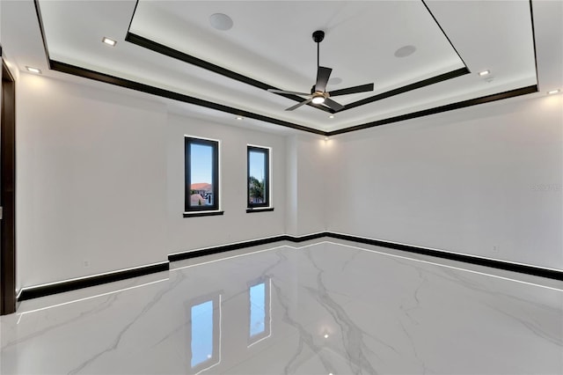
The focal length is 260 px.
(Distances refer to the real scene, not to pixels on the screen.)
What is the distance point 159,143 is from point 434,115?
481 centimetres

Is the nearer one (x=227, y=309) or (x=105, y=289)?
(x=227, y=309)

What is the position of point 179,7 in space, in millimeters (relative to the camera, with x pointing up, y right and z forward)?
(1653, -942, 2355)

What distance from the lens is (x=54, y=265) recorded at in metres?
3.14

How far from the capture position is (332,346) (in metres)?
2.09

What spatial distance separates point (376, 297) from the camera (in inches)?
119

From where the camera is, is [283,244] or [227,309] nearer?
[227,309]

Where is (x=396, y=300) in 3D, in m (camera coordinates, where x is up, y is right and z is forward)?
(-1.30, 1.32, 2.94)

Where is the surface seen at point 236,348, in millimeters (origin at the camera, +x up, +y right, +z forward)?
(-1309, -369, 2090)

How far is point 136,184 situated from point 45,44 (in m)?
1.85

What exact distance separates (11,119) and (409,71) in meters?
4.84

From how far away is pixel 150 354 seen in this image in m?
1.98

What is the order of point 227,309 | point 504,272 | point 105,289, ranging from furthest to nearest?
1. point 504,272
2. point 105,289
3. point 227,309

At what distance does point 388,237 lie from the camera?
5.52 meters

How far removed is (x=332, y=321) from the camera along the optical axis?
2.48m

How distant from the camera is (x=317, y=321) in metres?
2.48

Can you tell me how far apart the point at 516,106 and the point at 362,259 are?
3421 millimetres

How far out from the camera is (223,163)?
17.0 ft

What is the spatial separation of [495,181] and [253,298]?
4211 millimetres

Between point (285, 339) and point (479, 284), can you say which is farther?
point (479, 284)

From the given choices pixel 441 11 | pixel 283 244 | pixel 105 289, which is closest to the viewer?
pixel 441 11

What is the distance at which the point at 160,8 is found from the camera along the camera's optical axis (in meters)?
2.36

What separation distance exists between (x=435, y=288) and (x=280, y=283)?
6.58ft
